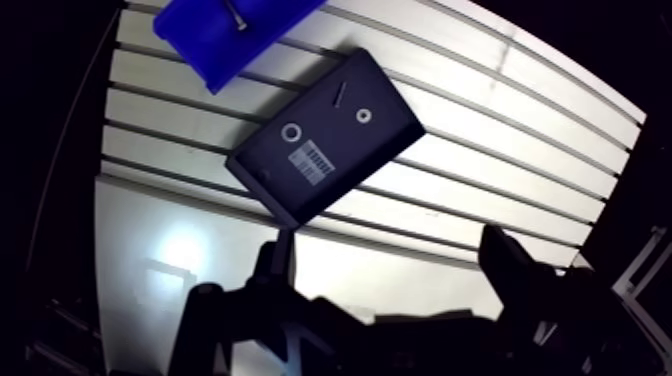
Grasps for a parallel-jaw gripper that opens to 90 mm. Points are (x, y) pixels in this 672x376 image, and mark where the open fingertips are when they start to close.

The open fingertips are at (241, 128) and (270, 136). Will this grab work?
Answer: Yes

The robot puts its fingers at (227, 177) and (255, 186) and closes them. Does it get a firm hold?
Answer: No

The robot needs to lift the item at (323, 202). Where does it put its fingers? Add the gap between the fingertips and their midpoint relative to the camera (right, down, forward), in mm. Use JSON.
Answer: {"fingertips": [[343, 161], [367, 188]], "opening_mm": 50, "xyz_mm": [43, -21, 476]}

